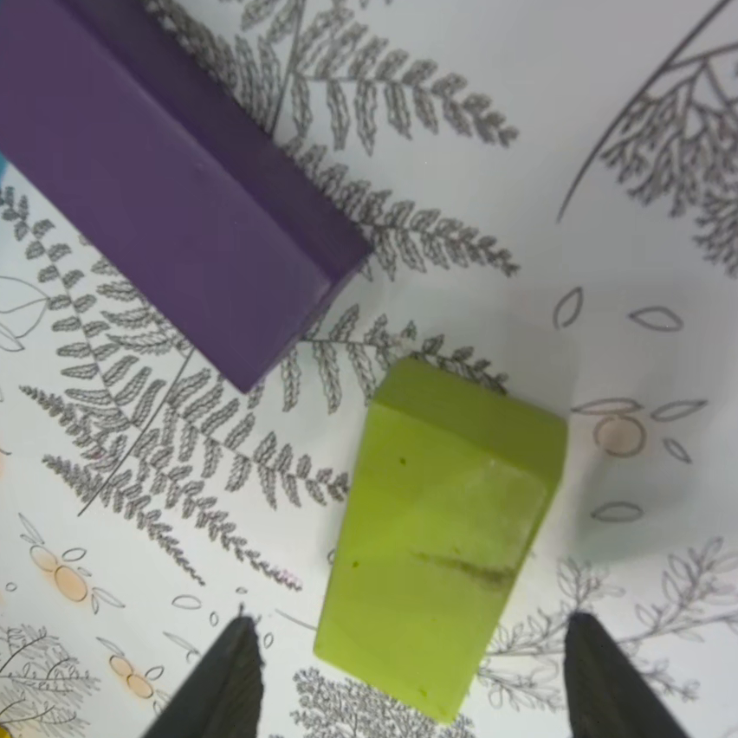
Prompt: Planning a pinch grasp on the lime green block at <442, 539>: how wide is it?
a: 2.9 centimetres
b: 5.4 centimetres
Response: a

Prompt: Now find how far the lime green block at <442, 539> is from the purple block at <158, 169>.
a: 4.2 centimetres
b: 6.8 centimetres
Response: b

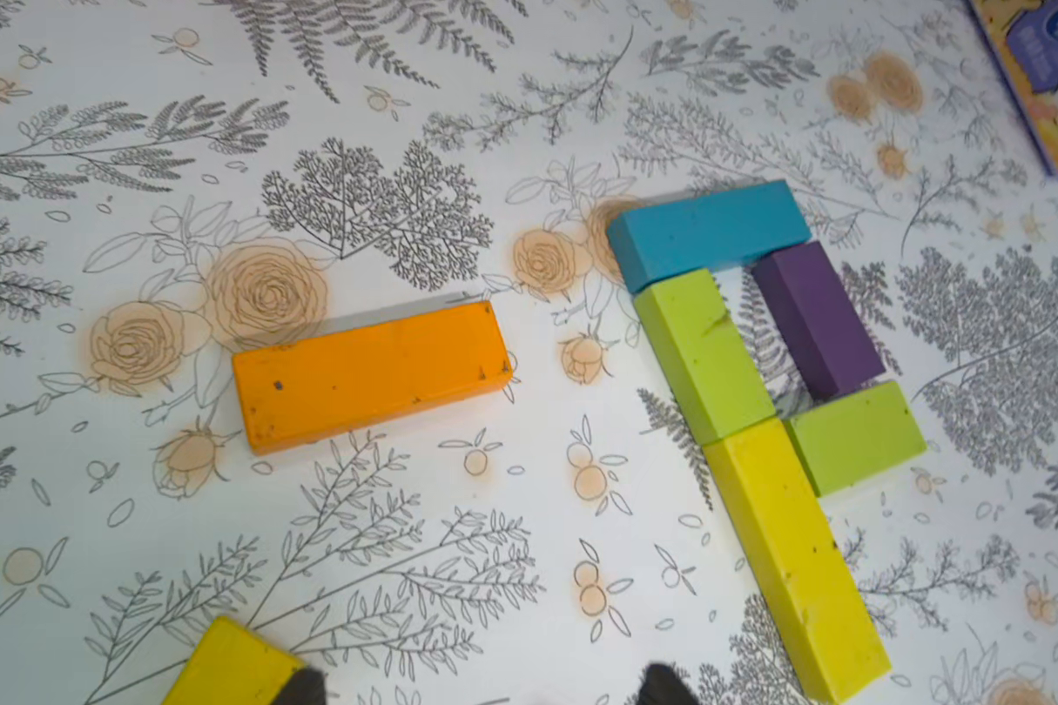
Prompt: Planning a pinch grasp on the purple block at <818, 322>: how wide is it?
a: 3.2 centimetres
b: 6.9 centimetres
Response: a

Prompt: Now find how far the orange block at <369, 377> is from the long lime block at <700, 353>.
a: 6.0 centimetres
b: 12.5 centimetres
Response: b

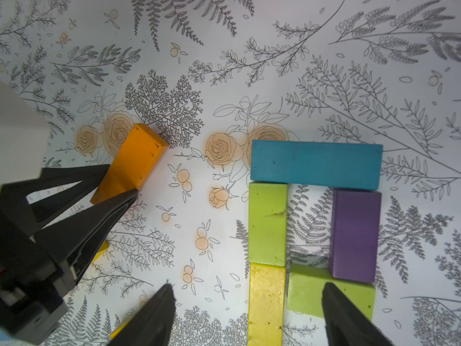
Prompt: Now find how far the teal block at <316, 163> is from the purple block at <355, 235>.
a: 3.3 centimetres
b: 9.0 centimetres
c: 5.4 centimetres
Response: c

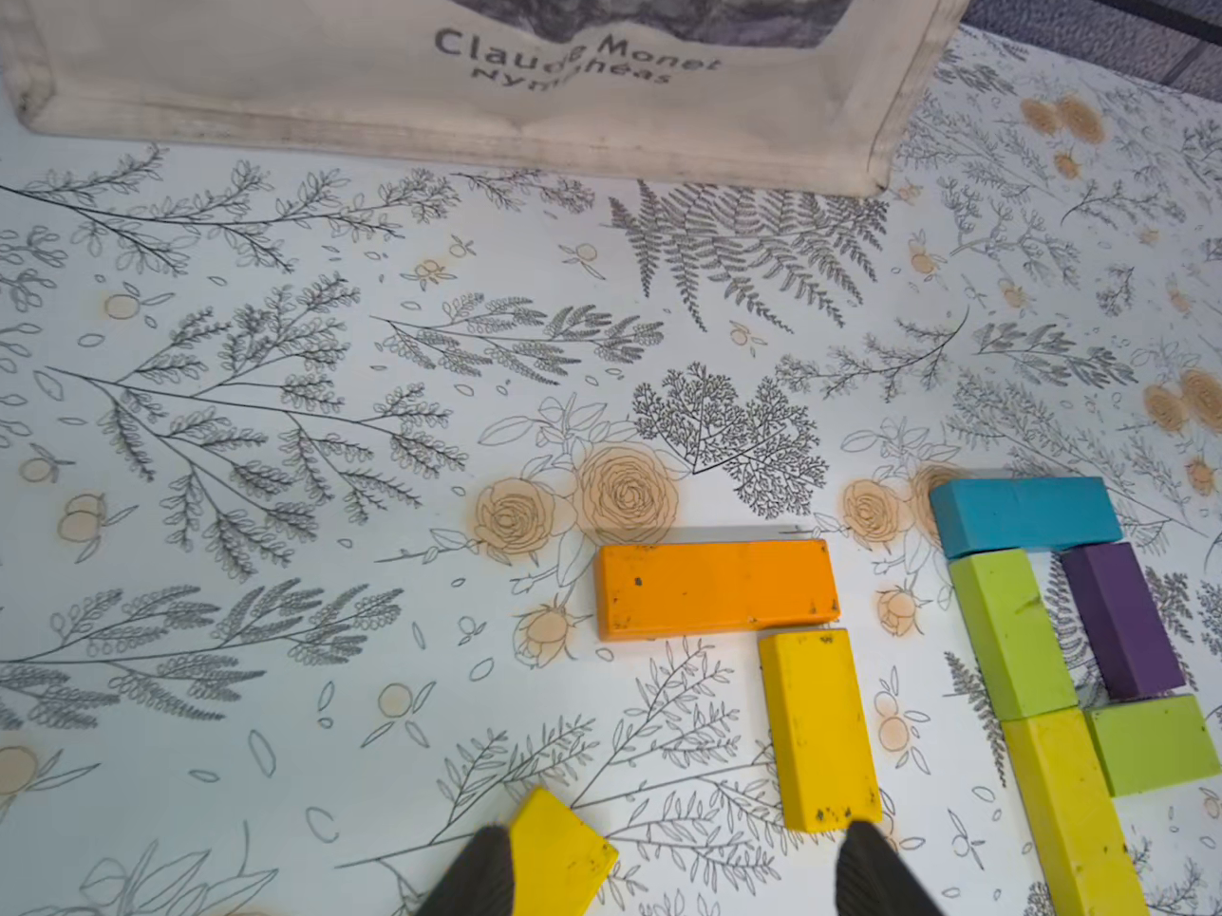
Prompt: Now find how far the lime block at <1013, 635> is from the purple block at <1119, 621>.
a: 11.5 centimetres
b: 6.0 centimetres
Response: b

